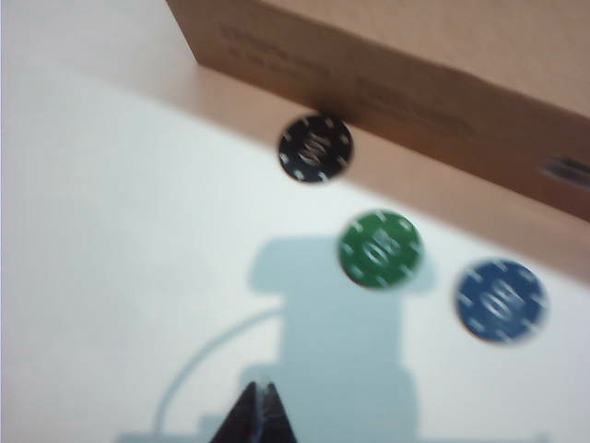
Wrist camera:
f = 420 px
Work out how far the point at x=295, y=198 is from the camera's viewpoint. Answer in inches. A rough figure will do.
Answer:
8
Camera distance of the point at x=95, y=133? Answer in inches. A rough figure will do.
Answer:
9
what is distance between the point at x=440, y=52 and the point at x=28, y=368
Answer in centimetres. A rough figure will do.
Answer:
23
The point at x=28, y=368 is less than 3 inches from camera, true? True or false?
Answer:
false
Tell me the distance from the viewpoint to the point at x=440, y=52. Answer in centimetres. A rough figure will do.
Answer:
15
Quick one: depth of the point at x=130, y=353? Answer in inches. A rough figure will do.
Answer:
8
